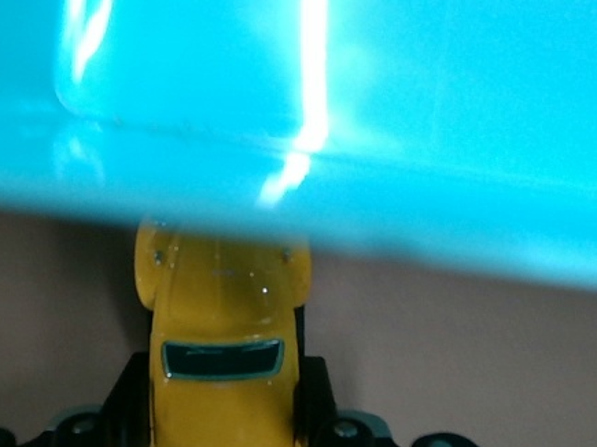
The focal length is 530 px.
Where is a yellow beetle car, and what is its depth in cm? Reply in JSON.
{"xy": [224, 299], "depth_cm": 13.6}
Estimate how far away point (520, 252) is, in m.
0.18
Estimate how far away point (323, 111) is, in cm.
16.9
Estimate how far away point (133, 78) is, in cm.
16.6
